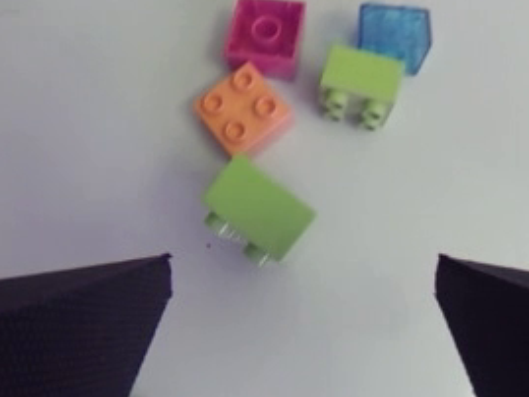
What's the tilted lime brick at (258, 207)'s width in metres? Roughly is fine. About 0.02 metres
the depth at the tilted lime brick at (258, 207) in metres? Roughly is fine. About 0.13 metres
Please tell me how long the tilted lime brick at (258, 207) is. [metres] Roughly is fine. About 0.03 metres
